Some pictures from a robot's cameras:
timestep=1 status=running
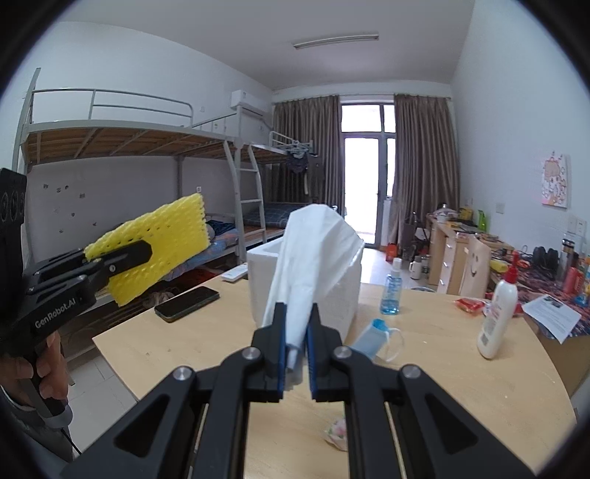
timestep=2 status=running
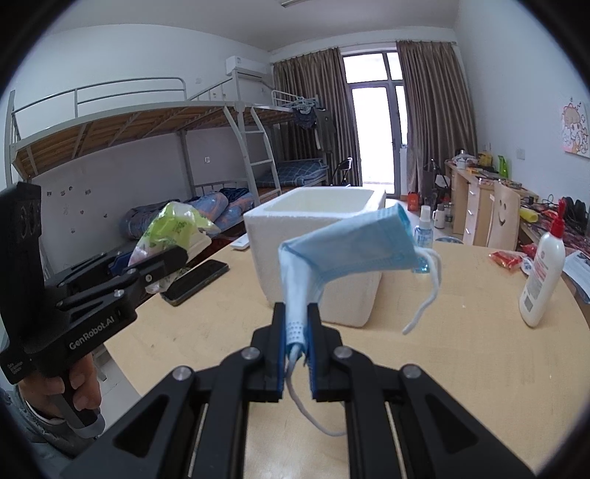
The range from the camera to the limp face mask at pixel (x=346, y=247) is 0.129 metres.
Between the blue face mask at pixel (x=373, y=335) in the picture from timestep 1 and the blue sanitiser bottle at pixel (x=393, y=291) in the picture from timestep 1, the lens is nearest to the blue face mask.
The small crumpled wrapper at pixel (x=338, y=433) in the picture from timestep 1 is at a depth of 0.181 metres.
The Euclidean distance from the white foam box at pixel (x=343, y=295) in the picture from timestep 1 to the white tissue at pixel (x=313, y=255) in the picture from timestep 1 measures 0.201 metres.
